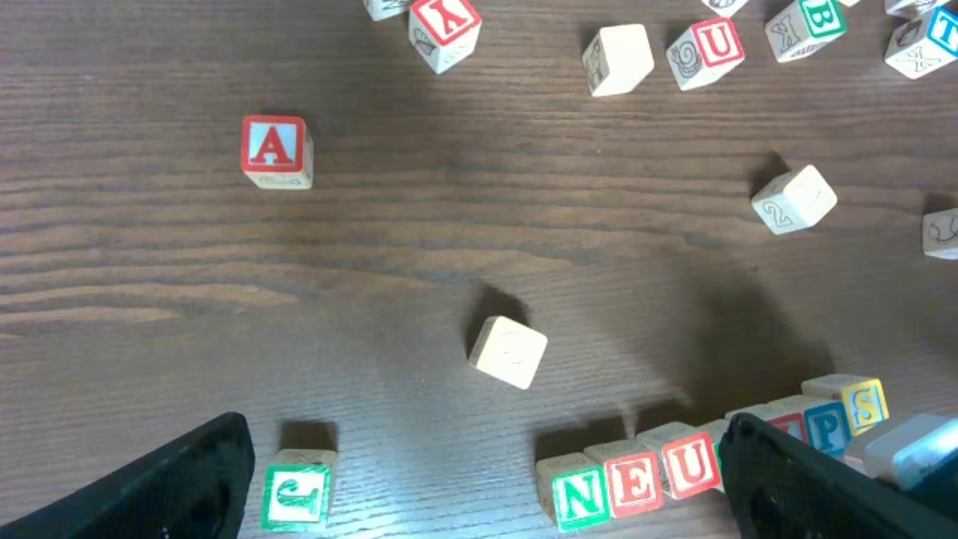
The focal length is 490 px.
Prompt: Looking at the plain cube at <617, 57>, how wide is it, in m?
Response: Probably around 0.04 m.

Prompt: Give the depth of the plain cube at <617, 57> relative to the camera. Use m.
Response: Around 0.29 m.

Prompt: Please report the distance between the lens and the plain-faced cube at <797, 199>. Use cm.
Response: That's 30 cm.

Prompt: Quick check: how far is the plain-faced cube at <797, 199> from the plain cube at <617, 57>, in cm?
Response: Straight line: 14 cm.

